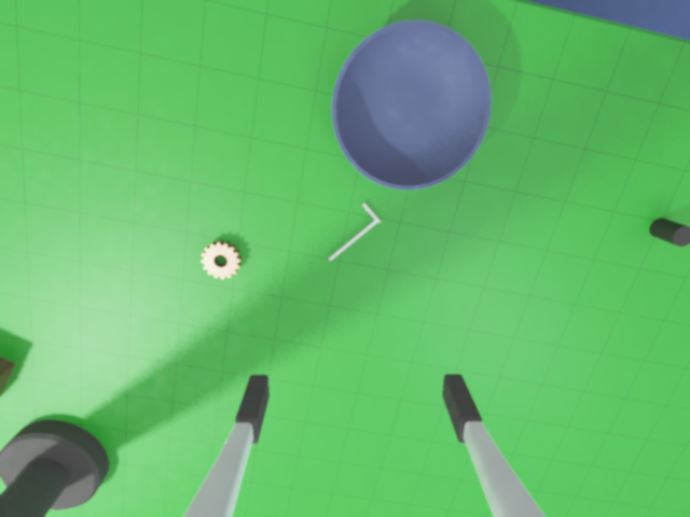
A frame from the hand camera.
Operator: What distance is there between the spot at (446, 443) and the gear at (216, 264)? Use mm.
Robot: Close to 270 mm.
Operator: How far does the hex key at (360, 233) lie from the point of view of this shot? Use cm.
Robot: Depth: 33 cm.
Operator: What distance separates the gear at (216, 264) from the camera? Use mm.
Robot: Close to 329 mm.
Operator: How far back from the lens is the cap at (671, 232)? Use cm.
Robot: It's 31 cm away.
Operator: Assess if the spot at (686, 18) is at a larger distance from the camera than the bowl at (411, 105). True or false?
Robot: true
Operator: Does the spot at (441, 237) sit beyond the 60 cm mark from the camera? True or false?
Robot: false
